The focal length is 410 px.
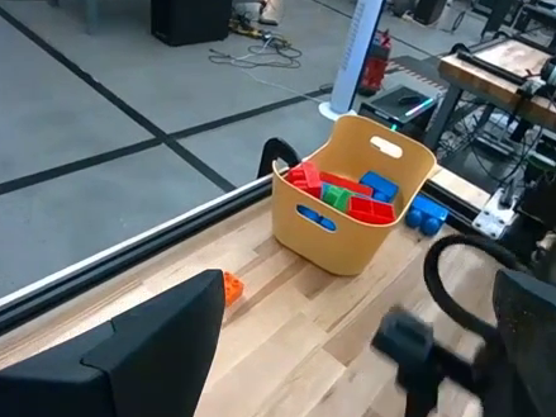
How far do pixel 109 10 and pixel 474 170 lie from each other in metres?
3.24

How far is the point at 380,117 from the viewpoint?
1.87 meters

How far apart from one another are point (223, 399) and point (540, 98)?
1.61 meters

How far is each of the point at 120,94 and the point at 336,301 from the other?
8.152ft

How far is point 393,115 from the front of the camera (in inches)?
72.81

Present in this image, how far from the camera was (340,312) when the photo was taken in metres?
0.53

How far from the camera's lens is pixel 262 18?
4.14 meters

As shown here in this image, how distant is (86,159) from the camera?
210.3cm

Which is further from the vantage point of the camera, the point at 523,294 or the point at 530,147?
the point at 530,147

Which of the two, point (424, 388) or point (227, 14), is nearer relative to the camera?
point (424, 388)

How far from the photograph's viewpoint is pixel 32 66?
8.863 ft

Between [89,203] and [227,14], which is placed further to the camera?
[227,14]

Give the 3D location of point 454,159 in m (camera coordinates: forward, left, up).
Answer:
(2.535, -1.132, 0.319)

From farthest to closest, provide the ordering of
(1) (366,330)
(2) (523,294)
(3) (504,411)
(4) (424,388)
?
(1) (366,330), (4) (424,388), (3) (504,411), (2) (523,294)

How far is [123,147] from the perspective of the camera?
2224 millimetres

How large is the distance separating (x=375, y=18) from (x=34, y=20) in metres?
2.48

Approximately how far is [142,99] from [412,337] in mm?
2669

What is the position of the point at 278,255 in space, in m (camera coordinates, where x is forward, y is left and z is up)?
(0.589, -0.002, -0.067)

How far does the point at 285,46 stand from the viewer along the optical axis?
389.7 centimetres

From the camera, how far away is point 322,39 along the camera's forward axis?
4.27 metres

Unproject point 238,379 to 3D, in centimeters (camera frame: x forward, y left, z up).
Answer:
(43.8, 4.1, -18.2)

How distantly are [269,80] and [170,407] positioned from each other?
3.34 m

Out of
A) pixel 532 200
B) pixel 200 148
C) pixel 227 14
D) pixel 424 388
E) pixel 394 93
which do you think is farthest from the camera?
pixel 227 14
